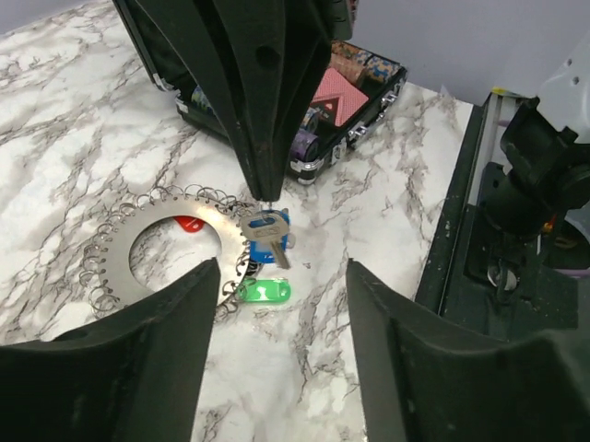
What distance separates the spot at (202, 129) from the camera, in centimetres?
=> 46.9 cm
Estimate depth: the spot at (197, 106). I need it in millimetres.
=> 449 mm
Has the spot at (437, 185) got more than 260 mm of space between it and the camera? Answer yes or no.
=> yes
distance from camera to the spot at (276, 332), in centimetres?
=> 31.4 cm
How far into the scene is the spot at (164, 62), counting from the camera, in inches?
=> 17.5 in
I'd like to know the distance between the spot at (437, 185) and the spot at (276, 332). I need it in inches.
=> 11.1 in
